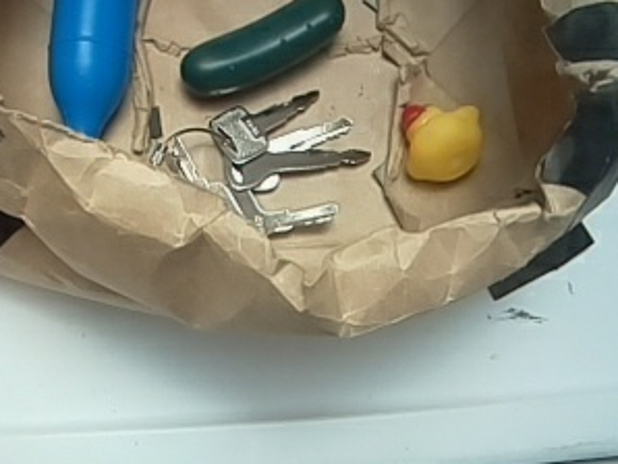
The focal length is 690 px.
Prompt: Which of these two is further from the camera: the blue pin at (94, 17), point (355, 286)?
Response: the blue pin at (94, 17)

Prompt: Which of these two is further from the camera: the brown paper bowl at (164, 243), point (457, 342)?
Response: point (457, 342)

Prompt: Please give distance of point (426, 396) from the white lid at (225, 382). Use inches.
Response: 3.4 in

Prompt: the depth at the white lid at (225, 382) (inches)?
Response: 11.1 in

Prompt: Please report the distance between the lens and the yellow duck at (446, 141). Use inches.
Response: 11.7 in

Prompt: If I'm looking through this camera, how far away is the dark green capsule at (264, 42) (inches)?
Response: 11.6 in

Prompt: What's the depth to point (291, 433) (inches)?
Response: 11.2 in

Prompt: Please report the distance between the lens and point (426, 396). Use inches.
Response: 11.8 in

